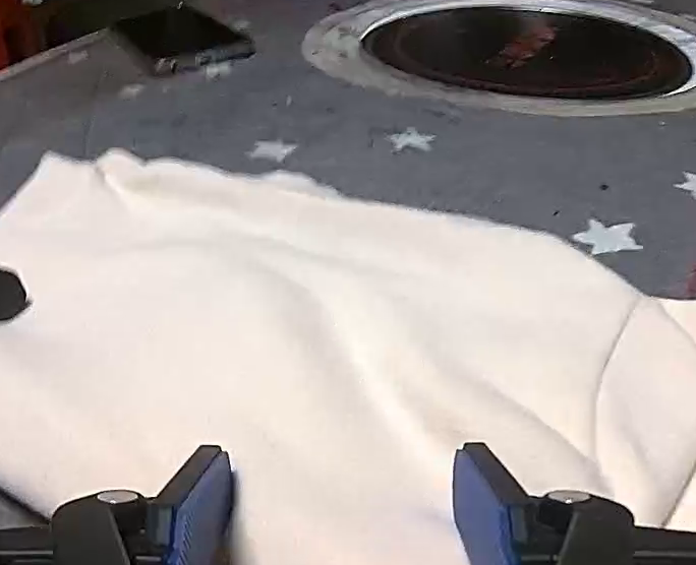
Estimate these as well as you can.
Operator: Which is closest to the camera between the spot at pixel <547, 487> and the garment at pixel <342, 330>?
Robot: the spot at pixel <547, 487>
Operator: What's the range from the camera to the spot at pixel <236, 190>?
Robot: 273 mm
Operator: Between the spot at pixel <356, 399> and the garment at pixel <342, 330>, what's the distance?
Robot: 27 mm
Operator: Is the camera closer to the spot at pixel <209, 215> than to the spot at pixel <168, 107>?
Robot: yes
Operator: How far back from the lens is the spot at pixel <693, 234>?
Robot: 283 mm
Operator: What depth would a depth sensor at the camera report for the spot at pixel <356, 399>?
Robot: 187 mm
